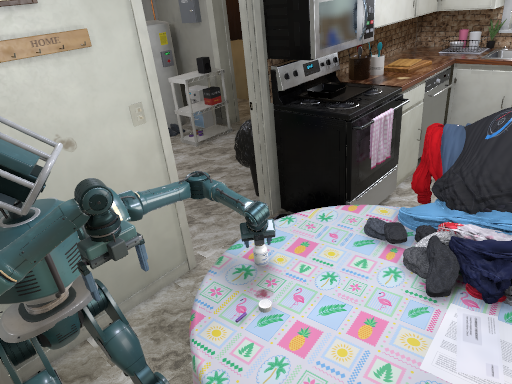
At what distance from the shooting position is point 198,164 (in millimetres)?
4354

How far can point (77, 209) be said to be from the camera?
28.96 inches

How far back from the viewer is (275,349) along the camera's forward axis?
110.7cm

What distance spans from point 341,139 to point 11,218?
6.600 ft

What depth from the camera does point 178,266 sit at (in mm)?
2605

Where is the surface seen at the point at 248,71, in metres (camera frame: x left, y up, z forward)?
(0.053, 0.850, 2.766)

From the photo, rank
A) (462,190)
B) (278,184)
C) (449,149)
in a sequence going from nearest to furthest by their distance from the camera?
(462,190) → (449,149) → (278,184)

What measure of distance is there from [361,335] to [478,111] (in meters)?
3.353

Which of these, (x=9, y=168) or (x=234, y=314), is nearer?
(x=9, y=168)

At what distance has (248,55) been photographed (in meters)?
2.691

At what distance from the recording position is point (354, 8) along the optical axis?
264.4 centimetres

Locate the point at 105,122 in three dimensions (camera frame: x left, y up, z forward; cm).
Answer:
(76.7, 35.4, 199.7)

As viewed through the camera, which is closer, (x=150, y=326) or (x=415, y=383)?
(x=415, y=383)

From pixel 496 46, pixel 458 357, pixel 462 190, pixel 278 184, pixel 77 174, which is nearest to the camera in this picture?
pixel 458 357

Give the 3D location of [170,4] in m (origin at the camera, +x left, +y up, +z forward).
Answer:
(1.167, 2.559, 5.350)

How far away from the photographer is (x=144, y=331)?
7.332 feet

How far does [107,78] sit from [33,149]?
44.86 inches

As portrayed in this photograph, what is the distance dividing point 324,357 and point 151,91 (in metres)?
1.639

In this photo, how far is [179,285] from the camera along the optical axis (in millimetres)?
2561

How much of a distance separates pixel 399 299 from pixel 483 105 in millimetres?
3152

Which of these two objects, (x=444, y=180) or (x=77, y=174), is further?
(x=77, y=174)

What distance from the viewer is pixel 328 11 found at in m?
2.444

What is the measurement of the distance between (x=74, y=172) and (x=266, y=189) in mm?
1556
